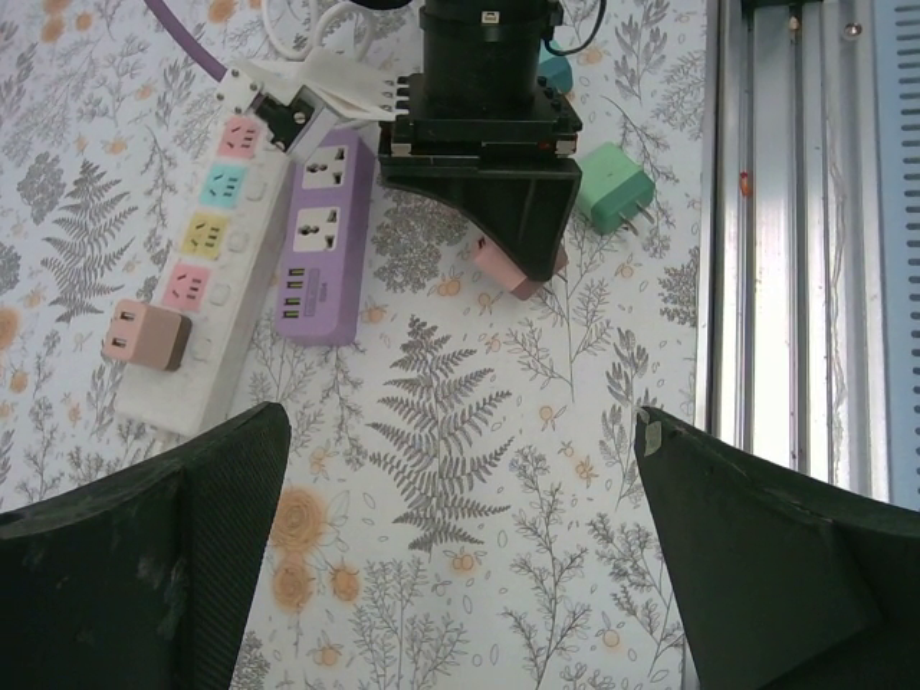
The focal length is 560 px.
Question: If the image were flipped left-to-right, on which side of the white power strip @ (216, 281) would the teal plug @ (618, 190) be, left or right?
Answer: left

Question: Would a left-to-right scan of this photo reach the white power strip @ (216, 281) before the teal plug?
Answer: yes

